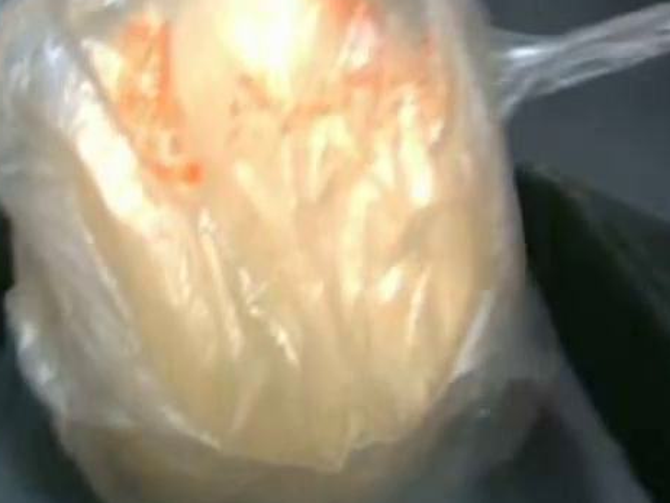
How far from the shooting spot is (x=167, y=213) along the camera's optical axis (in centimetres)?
9.0

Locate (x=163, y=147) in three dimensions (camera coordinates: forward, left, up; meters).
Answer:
(0.091, 0.023, 0.010)

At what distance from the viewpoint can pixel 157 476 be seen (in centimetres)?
9.4

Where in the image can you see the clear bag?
(241, 164)

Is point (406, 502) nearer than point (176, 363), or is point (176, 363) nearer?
point (176, 363)

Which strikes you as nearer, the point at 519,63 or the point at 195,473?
the point at 195,473

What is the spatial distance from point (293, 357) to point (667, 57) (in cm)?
15.4

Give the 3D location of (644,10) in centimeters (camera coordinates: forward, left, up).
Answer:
(21.3, -8.7, 5.2)

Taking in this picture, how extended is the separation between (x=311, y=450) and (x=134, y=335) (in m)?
0.03

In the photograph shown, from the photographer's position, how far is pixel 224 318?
8.8cm

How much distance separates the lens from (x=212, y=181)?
0.09 m

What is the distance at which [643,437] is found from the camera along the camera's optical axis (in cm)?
10.6

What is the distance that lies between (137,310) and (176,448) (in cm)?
1.4

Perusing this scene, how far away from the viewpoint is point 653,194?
0.17 m

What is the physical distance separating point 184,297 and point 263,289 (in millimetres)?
10

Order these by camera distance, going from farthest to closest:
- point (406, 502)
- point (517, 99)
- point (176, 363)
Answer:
point (517, 99) → point (406, 502) → point (176, 363)

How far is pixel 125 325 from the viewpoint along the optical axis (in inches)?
3.54

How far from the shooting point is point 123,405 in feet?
0.30
